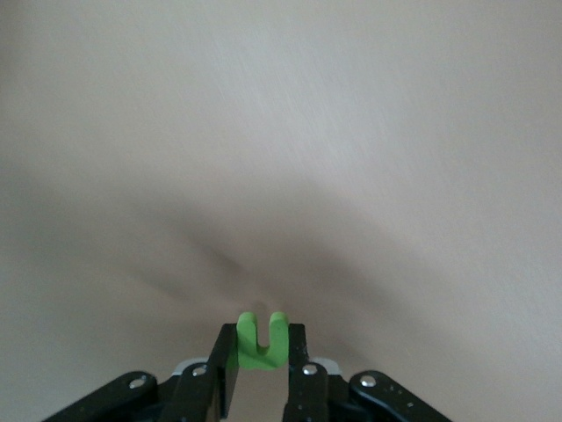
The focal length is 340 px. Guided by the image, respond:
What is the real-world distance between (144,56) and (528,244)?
0.753ft

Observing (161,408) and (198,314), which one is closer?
(161,408)

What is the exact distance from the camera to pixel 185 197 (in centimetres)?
18.8

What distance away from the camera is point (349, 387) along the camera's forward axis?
10.9 centimetres

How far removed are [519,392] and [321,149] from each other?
7.09 inches

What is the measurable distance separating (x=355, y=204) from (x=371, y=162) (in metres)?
0.024

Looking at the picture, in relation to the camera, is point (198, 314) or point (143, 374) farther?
point (198, 314)

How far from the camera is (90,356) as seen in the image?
0.665ft

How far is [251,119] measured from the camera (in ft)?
0.593

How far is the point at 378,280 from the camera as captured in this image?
190 millimetres

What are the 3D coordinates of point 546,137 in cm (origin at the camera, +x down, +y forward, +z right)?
(-4.0, 17.6, 13.7)

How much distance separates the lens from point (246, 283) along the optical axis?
19.3 centimetres

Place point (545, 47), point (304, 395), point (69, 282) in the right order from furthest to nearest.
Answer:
point (69, 282), point (545, 47), point (304, 395)

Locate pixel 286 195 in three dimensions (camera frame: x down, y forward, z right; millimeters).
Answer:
(-10, 186, 2)

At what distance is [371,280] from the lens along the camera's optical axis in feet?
0.624

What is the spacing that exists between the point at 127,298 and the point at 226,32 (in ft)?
0.515

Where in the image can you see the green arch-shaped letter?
[261,343]

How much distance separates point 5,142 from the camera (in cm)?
18.7
